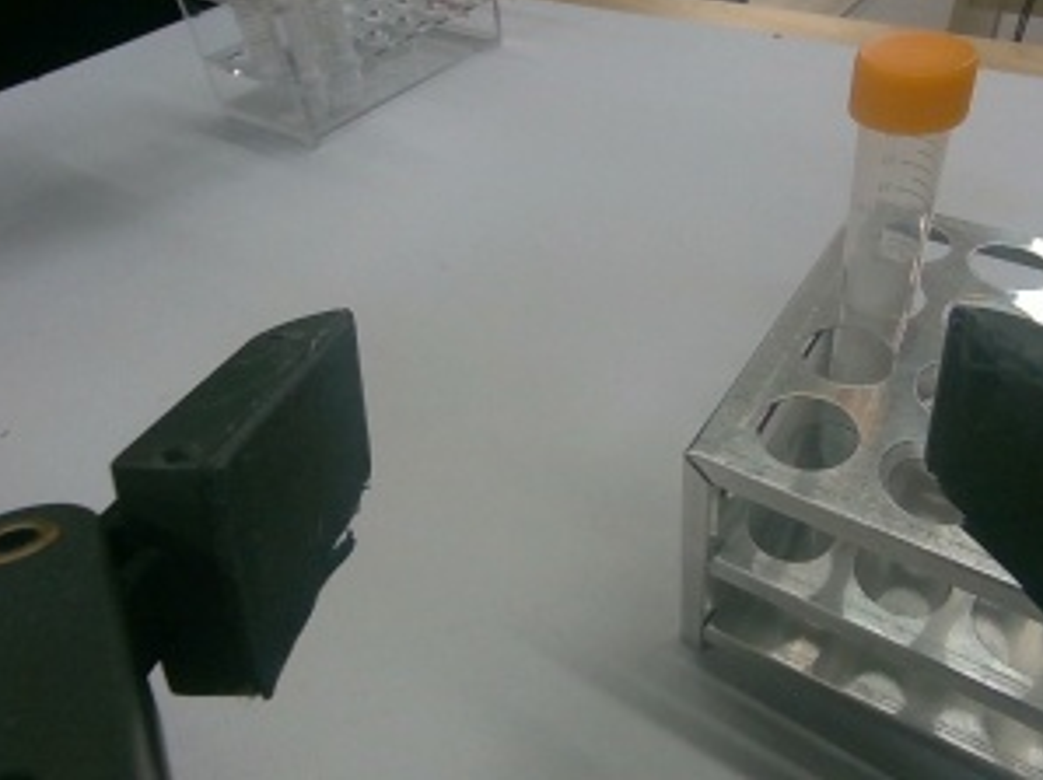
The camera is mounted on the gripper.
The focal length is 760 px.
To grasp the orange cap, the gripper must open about 0.7 inches.
